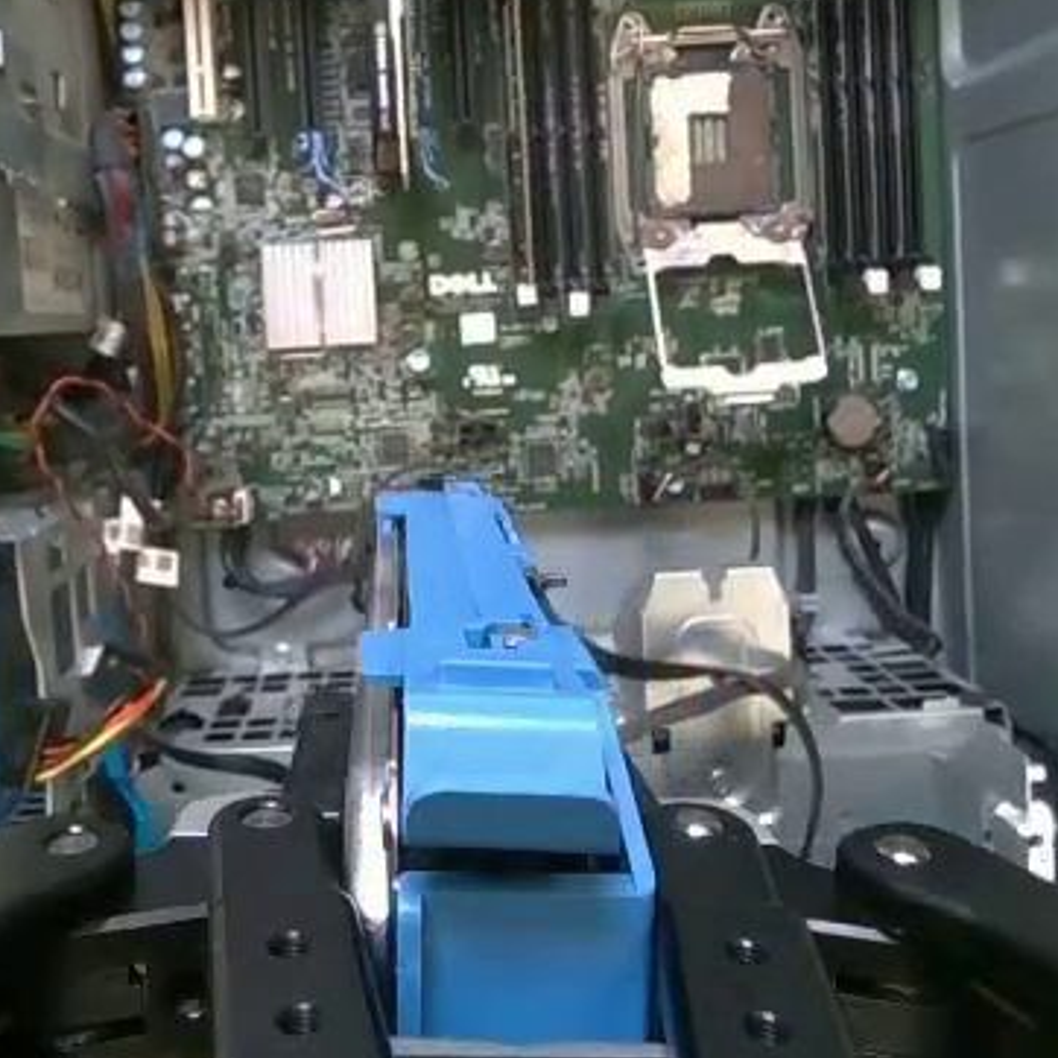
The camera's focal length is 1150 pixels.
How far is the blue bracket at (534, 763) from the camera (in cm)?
9.3
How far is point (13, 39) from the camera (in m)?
0.353
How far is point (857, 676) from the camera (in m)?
0.428
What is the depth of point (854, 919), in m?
0.100
